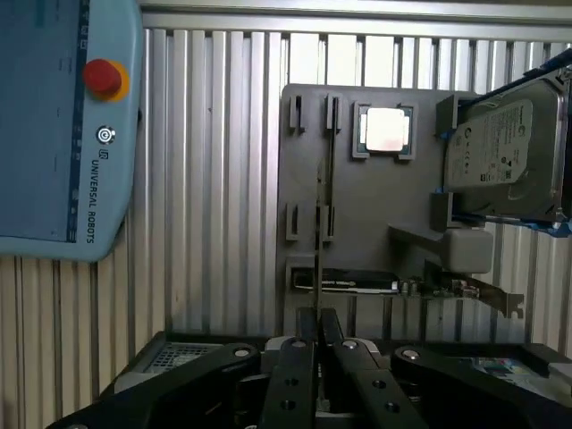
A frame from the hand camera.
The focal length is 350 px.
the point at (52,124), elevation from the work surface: 1.4 inches
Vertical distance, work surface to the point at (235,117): 0.0 inches
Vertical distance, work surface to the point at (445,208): 1.6 inches
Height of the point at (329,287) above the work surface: 3.1 inches
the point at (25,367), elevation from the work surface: 0.0 inches
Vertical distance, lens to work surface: 14.7 inches
